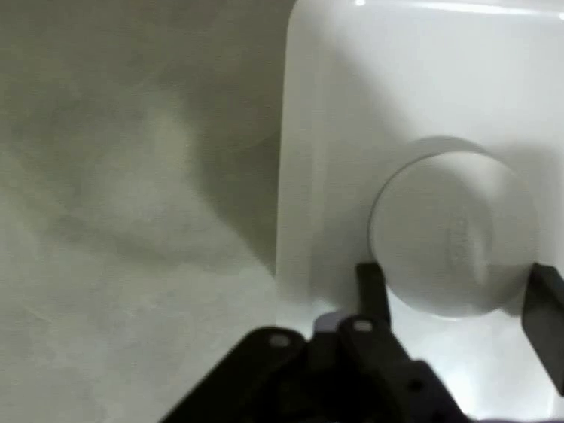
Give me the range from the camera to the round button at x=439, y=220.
Roughly 16.2 centimeters
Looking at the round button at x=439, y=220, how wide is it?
Roughly 4.8 centimeters
